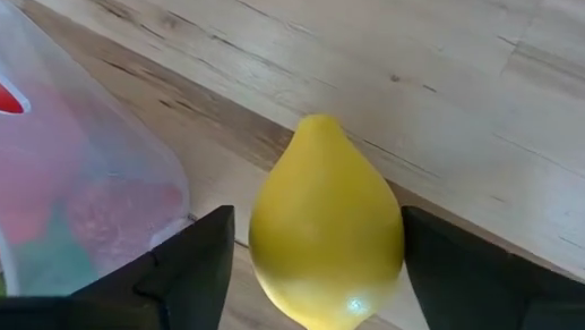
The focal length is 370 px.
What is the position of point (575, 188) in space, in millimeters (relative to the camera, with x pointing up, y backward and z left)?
(-7, -113, -88)

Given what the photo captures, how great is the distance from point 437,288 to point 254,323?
0.08 m

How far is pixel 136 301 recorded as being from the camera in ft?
0.18

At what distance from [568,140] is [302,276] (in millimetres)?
93

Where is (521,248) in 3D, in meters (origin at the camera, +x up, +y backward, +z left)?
(-0.027, -0.118, -0.074)

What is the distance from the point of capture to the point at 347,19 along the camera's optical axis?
0.398 feet

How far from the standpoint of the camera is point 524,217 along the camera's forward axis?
0.12 meters

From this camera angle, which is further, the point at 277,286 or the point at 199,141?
the point at 199,141

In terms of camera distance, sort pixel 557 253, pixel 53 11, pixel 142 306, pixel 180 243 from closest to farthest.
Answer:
pixel 142 306, pixel 180 243, pixel 557 253, pixel 53 11

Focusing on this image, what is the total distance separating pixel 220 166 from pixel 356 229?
0.204 feet

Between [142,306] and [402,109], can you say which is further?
[402,109]

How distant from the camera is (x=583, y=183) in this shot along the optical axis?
0.370ft

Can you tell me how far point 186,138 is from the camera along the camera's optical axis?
0.444 feet

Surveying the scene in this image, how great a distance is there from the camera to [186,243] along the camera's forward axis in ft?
0.26

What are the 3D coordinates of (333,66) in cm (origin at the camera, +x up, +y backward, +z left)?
(3.3, -12.4, -1.4)

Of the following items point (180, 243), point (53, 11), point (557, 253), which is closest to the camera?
point (180, 243)

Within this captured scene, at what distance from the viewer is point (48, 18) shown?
14.1 centimetres

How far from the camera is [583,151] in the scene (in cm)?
11.2

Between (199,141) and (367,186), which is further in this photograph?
(199,141)

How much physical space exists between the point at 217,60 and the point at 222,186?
1.78 inches

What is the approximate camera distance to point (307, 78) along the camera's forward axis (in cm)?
12.6

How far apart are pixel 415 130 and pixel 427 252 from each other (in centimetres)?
4.5
